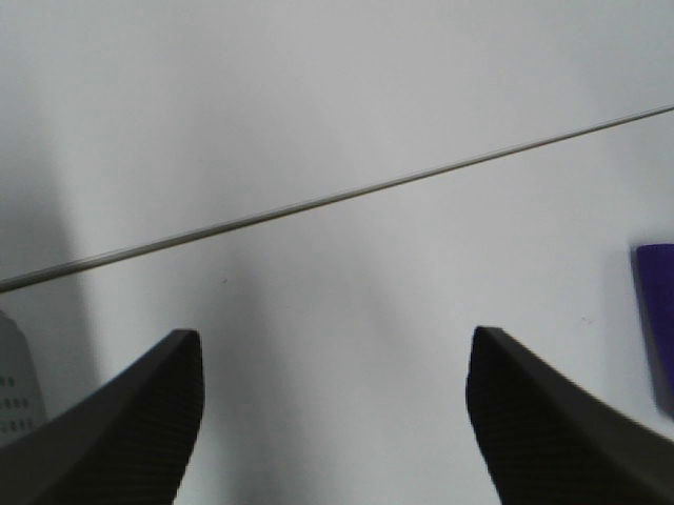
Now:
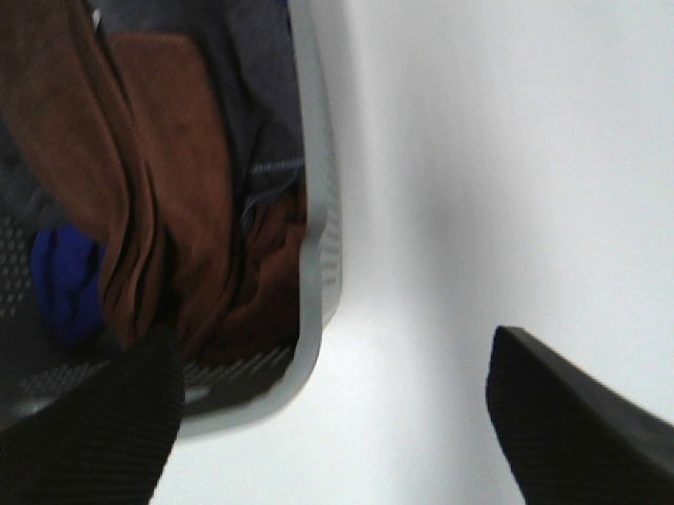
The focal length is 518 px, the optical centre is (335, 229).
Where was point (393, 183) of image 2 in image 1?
out of view
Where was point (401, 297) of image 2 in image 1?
out of view
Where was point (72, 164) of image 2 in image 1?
out of view
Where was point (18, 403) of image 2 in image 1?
out of view
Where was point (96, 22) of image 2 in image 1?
out of view
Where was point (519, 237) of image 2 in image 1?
out of view
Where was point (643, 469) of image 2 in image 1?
on the gripper
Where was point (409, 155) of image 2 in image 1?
out of view
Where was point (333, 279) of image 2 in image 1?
out of view
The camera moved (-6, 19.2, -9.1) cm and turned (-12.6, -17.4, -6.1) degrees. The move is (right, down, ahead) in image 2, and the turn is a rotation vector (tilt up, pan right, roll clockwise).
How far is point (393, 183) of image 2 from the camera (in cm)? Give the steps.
Match in image 1: out of view, so can't triangulate
Depth ≈ 42.1 cm
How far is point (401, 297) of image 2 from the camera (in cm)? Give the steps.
Match in image 1: out of view, so can't triangulate
Depth ≈ 41.4 cm
